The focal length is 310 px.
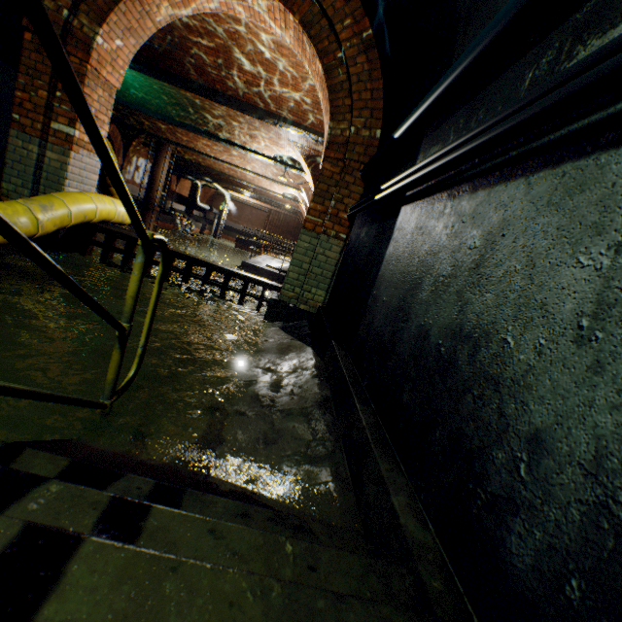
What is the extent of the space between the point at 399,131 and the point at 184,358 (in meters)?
2.71

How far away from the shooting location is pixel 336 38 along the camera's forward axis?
3.92 meters

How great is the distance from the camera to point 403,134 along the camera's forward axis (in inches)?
101

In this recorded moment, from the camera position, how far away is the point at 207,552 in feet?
2.44

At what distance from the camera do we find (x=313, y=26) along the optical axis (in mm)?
3936

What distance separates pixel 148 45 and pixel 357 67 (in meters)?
6.86

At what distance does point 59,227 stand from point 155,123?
16119 mm

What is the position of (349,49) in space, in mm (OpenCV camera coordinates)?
(479, -3267, 3879)

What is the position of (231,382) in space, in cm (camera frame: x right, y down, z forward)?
(-65, 59, 256)

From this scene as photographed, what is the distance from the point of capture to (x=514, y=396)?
84cm

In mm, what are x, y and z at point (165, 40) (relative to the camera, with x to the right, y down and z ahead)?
(-3411, -6354, 7301)

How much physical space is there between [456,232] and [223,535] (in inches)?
57.3

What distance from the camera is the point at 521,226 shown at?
1.03 metres

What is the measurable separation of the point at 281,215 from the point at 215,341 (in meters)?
36.5

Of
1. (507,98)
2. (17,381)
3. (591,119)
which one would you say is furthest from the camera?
(17,381)

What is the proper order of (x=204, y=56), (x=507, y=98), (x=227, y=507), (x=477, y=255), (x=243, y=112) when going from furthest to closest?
(x=243, y=112), (x=204, y=56), (x=507, y=98), (x=477, y=255), (x=227, y=507)

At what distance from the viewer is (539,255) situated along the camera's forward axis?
0.91 m

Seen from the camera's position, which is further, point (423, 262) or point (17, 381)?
point (17, 381)

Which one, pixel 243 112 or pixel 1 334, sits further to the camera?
pixel 243 112

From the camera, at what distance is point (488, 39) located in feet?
4.68

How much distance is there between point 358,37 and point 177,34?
218 inches

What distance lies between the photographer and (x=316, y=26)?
393 cm

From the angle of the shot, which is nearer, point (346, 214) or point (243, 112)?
point (346, 214)
